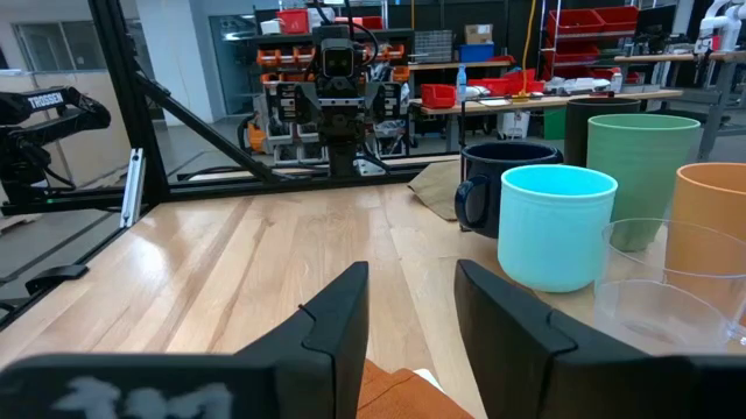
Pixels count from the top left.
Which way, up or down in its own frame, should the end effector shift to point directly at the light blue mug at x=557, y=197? down
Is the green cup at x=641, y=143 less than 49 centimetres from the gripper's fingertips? Yes.
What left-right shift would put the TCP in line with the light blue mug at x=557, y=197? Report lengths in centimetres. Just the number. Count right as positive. 12.1
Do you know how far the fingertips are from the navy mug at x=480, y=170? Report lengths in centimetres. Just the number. 30.4
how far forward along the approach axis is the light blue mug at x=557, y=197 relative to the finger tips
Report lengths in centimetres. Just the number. 16.1
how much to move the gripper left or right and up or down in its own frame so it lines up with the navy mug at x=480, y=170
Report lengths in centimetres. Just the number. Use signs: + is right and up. (9.9, -4.2)
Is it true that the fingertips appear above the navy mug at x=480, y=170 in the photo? No.
